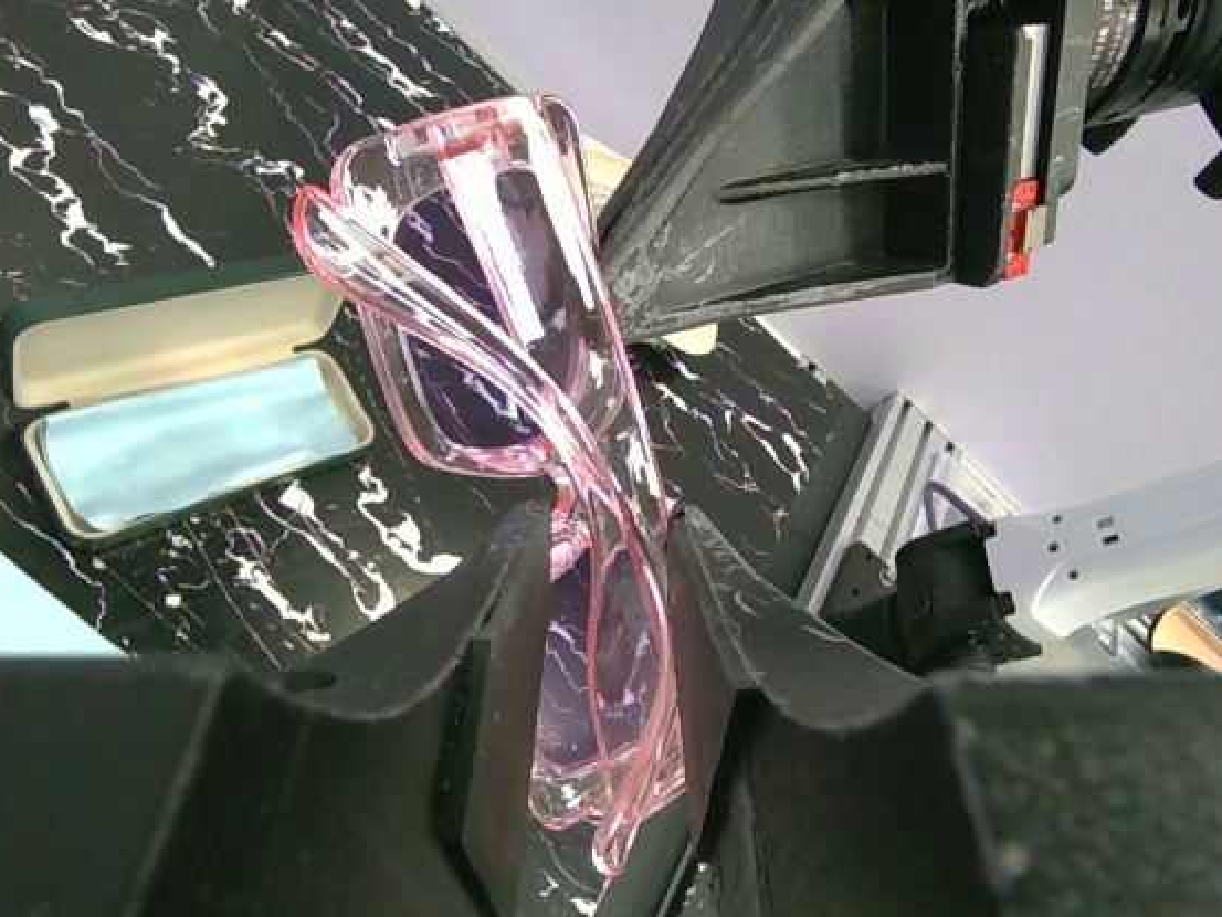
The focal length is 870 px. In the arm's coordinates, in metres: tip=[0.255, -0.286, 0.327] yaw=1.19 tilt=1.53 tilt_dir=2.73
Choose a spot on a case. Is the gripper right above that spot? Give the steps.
Case: pixel (140, 339)
Going straight down, the gripper lands at: (606, 526)
Error right in the image ≈ -0.106 m
Error up in the image ≈ 0.198 m
Image right, in the arm's axes = (cos(yaw), sin(yaw)) = (cos(1.19), sin(1.19)) = (0.372, 0.928)
Image up, in the arm's axes = (-sin(yaw), cos(yaw)) = (-0.928, 0.372)
Move = error right × image right + error up × image up = -0.106 × (0.372, 0.928) + 0.198 × (-0.928, 0.372) = (-0.223, -0.025) m
Target = tip + move = (0.255, -0.286) + (-0.223, -0.025) = (0.032, -0.311) m
Distance to move = √((-0.223)² + (-0.025)²) = 0.224 m
Lined up (within 0.02 m)? 0.224 ≥ 0.02, so no
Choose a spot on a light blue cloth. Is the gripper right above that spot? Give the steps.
Light blue cloth: pixel (131, 460)
Going straight down, the gripper lands at: (606, 526)
Error right in the image ≈ -0.092 m
Error up in the image ≈ 0.158 m
Image right, in the arm's axes = (cos(yaw), sin(yaw)) = (cos(1.19), sin(1.19)) = (0.372, 0.928)
Image up, in the arm's axes = (-sin(yaw), cos(yaw)) = (-0.928, 0.372)
Move = error right × image right + error up × image up = -0.092 × (0.372, 0.928) + 0.158 × (-0.928, 0.372) = (-0.181, -0.027) m
Target = tip + move = (0.255, -0.286) + (-0.181, -0.027) = (0.074, -0.313) m
Distance to move = √((-0.181)² + (-0.027)²) = 0.183 m
Lined up (within 0.02 m)? 0.183 ≥ 0.02, so no
